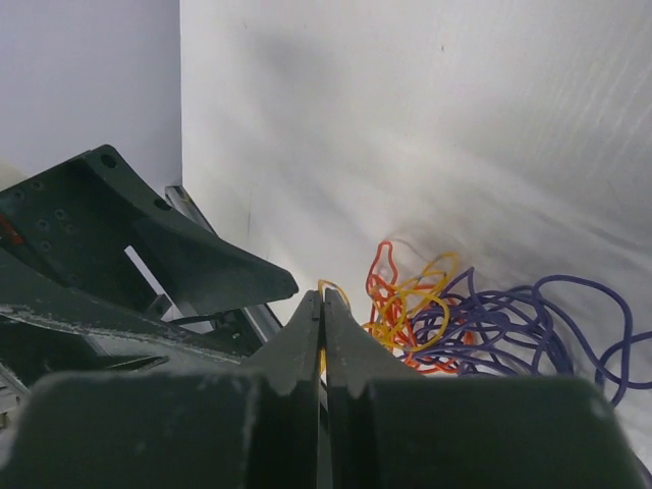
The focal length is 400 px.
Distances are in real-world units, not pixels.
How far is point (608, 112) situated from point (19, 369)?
0.23 meters

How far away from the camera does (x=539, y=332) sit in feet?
0.49

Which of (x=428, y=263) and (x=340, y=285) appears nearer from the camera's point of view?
(x=428, y=263)

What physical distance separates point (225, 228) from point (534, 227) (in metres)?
0.34

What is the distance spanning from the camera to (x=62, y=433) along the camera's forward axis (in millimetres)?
31

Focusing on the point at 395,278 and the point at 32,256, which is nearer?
the point at 32,256

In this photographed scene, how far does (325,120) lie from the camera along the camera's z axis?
0.799ft

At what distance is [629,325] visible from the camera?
0.416 feet

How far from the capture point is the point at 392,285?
20.9cm

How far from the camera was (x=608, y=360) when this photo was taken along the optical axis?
0.438 feet

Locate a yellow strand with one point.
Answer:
[344, 292]

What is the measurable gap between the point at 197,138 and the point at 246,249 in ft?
0.52

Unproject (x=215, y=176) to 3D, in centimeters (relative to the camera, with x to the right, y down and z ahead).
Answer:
(-11.9, -7.8, 42.3)

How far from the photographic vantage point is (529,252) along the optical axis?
15.0 centimetres

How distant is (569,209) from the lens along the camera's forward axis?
136 millimetres

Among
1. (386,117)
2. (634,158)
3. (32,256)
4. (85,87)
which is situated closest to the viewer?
(634,158)

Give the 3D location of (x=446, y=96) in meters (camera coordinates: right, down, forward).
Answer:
(0.051, -0.066, 0.169)

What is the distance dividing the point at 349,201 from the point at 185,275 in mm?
101
